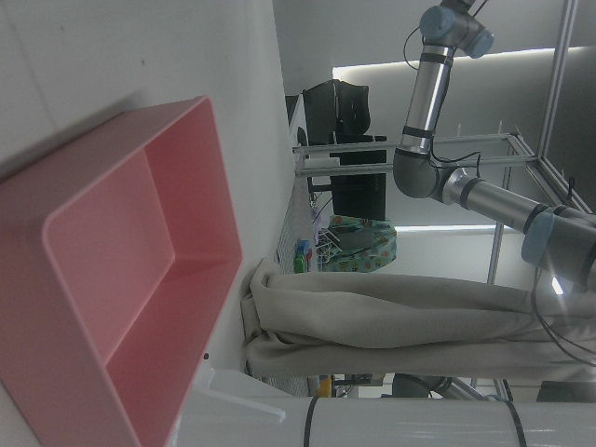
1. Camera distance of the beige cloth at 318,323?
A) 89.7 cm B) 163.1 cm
A
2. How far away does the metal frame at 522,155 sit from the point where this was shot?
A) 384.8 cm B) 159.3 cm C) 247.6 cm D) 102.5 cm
B
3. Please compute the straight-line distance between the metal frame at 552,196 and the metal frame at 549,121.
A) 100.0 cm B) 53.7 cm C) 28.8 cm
C
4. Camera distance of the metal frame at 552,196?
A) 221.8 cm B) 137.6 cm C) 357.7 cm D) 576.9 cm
B
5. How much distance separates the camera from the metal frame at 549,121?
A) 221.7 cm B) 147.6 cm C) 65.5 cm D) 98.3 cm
B
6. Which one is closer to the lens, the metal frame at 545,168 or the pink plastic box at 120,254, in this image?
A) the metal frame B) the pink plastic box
B
